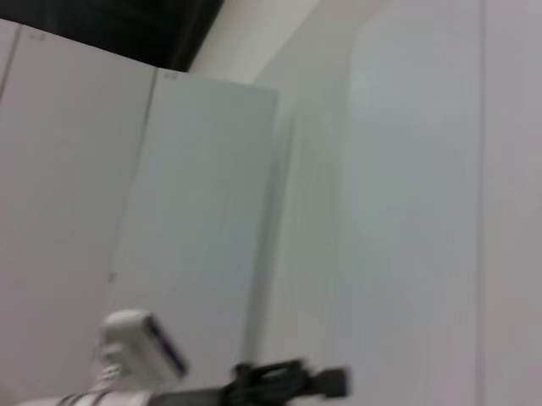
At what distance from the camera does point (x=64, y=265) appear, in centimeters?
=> around 140.1 centimeters
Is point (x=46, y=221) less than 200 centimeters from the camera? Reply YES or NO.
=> YES
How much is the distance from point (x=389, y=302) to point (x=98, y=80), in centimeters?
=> around 111.7 centimeters
